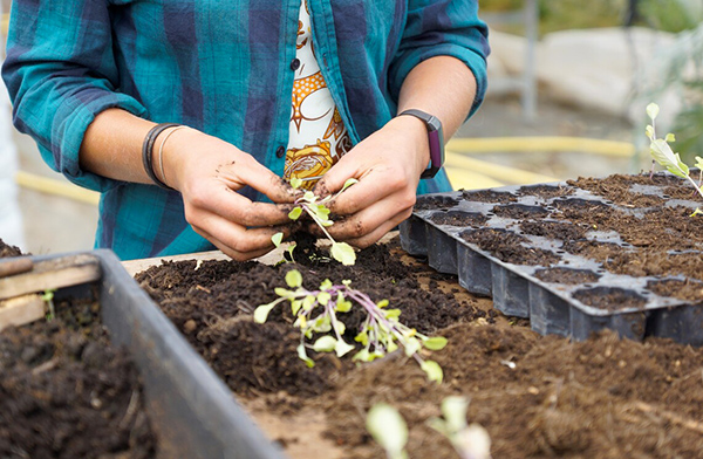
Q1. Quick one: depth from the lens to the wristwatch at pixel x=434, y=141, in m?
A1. 1.105

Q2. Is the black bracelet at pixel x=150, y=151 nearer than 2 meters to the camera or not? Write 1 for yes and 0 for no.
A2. 1

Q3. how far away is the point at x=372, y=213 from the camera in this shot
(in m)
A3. 0.986

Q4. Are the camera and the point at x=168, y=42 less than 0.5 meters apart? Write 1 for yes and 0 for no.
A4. 0

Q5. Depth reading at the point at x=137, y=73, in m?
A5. 1.149

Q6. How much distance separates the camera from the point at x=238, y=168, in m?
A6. 0.959

